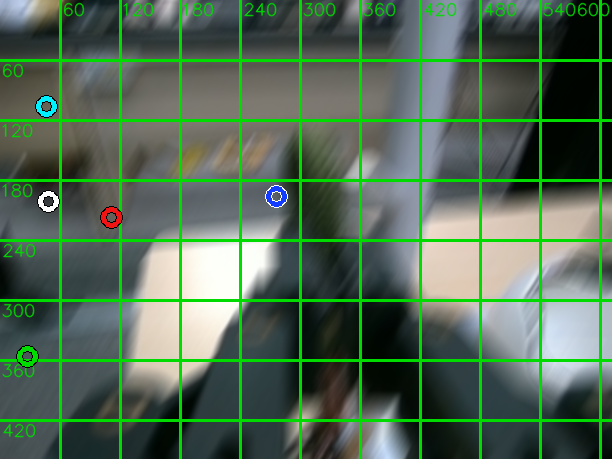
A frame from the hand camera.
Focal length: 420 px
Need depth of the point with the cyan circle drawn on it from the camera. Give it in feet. About 4.4 feet.
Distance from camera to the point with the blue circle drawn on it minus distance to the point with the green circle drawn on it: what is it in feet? About 3.0 feet.
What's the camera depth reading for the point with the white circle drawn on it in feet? About 6.1 feet.
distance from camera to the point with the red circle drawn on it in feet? About 5.3 feet.
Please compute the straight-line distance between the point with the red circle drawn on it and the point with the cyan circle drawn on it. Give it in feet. About 1.5 feet.
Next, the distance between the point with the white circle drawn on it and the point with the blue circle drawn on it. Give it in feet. About 3.5 feet.
